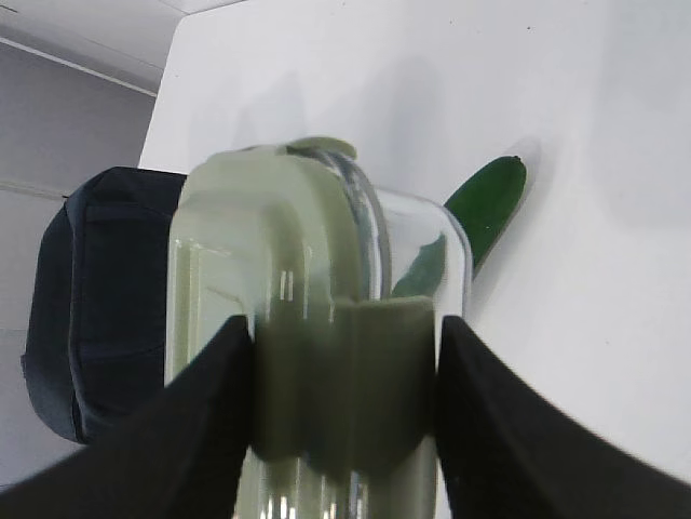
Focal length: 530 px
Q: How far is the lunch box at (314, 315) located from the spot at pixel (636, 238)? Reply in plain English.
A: The distance is about 26.5 cm.
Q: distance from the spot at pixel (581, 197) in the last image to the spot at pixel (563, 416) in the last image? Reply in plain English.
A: 27.9 cm
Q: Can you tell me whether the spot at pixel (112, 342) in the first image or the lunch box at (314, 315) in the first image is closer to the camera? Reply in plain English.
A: I'd say the lunch box at (314, 315) in the first image.
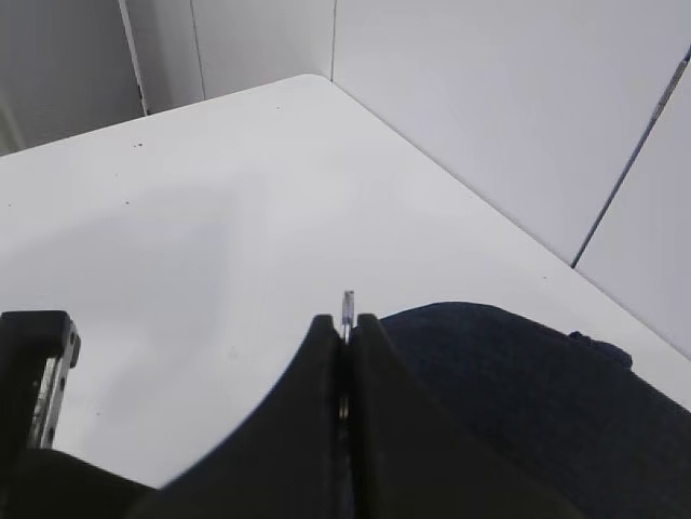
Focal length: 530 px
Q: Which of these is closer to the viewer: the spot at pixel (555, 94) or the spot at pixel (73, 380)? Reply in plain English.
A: I'd say the spot at pixel (73, 380).
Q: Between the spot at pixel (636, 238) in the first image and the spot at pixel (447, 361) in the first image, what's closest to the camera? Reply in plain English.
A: The spot at pixel (447, 361) in the first image, it seems.
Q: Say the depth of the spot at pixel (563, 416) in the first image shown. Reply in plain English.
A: Roughly 8.0 cm.
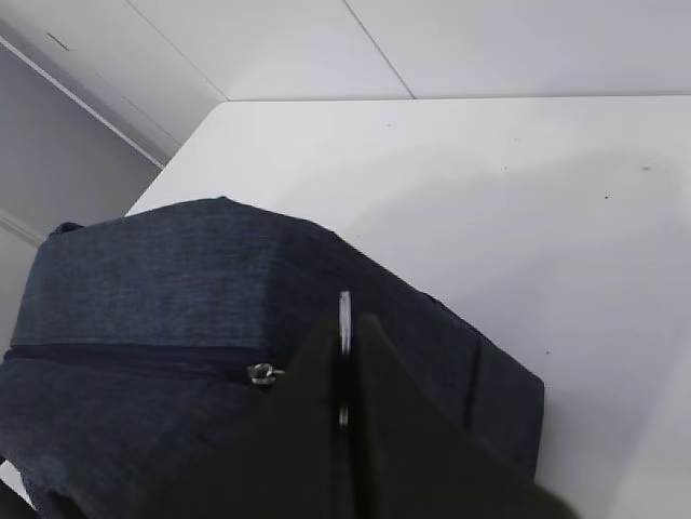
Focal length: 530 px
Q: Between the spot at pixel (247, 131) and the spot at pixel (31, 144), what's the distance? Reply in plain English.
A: It's about 72.4 cm.
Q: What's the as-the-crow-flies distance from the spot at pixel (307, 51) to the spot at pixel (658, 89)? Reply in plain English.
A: They're about 34.7 cm apart.
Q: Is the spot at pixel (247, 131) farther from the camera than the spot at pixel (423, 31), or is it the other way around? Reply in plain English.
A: The spot at pixel (247, 131), by depth.
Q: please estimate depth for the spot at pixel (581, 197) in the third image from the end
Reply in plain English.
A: Its depth is about 33.0 cm.
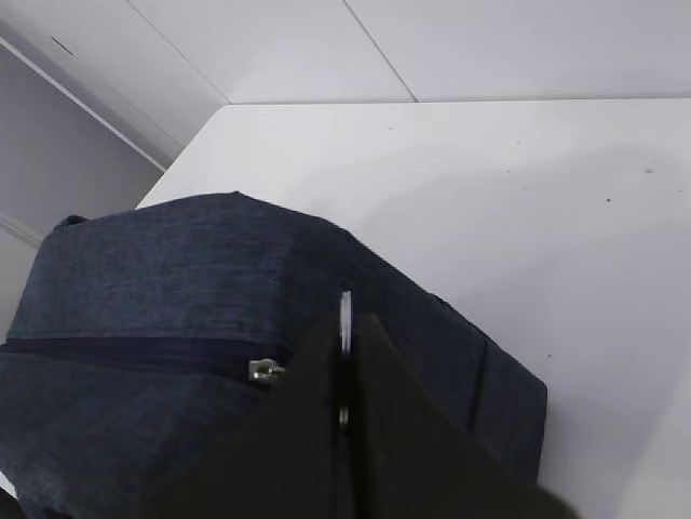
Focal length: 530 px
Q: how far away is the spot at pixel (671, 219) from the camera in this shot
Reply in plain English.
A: I'd estimate 28.2 cm.
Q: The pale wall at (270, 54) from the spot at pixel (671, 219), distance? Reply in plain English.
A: I'd say 47.5 cm.
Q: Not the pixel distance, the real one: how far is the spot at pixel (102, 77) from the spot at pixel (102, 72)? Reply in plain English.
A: 2.5 cm or so.
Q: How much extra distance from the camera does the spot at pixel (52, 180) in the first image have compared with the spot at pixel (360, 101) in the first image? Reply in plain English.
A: It's 74.2 cm farther away.
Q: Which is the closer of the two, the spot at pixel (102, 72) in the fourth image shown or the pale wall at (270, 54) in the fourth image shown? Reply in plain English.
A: The nearer one is the pale wall at (270, 54) in the fourth image shown.
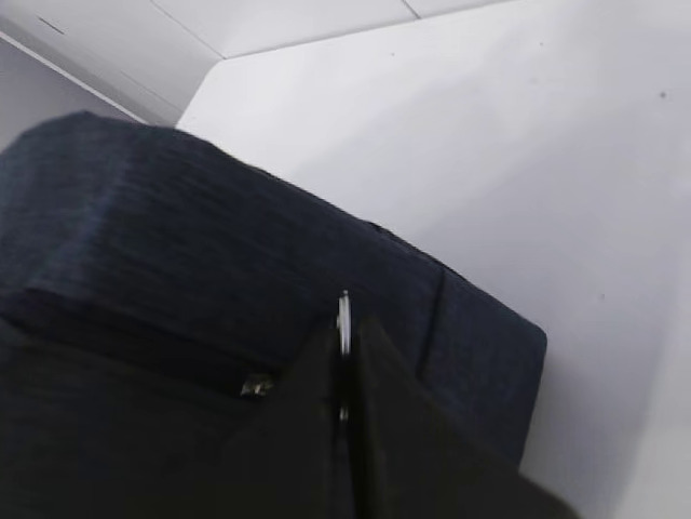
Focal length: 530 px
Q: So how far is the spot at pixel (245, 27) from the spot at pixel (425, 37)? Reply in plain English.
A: approx 31.2 cm
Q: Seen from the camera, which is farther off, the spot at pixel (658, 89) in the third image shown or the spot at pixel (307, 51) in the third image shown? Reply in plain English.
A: The spot at pixel (307, 51) in the third image shown lies farther out.
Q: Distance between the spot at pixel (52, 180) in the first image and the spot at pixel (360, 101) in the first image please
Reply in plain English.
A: Looks like 102.1 cm.
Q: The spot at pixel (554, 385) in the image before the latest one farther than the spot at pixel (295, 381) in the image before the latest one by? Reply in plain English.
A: Just about 17.6 cm.
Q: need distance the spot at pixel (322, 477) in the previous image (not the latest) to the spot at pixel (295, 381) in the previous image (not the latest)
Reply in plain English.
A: It's about 2.6 cm.
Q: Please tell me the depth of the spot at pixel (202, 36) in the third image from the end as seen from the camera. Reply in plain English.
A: I'd say 68.3 cm.
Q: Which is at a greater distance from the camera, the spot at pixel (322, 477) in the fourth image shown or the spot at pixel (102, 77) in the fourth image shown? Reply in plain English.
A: My answer is the spot at pixel (102, 77) in the fourth image shown.
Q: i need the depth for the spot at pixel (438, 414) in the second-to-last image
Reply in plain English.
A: 8.0 cm or so.
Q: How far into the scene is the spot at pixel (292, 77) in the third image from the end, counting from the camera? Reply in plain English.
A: Its depth is about 63.6 cm.
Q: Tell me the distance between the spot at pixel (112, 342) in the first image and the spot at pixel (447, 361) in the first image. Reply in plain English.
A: About 35.8 cm.
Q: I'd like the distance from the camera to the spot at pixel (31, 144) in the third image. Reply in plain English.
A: The spot at pixel (31, 144) in the third image sits about 120.1 cm away.
